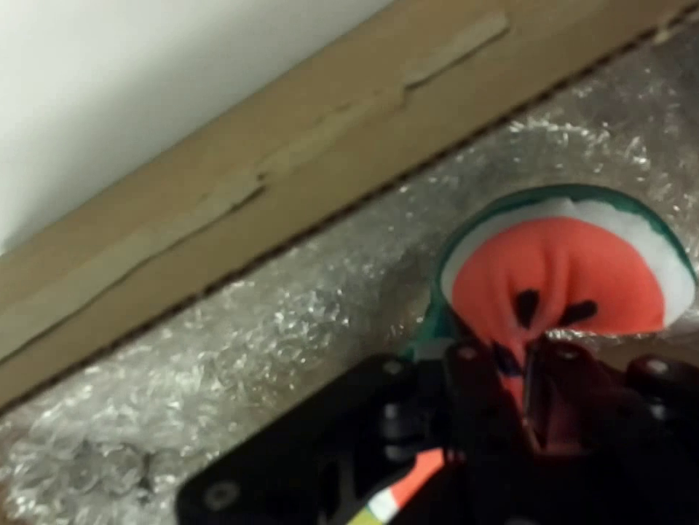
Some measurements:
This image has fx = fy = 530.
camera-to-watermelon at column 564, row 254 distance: 0.138 m.
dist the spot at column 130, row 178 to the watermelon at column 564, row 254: 0.144 m.
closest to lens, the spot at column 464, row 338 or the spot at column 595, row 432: The spot at column 595, row 432.
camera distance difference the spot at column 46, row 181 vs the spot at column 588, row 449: 0.104 m.
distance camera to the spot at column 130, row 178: 0.190 m.
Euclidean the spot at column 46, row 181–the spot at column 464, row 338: 0.159 m.
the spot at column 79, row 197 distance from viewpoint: 0.202 m.
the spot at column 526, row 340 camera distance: 0.138 m.
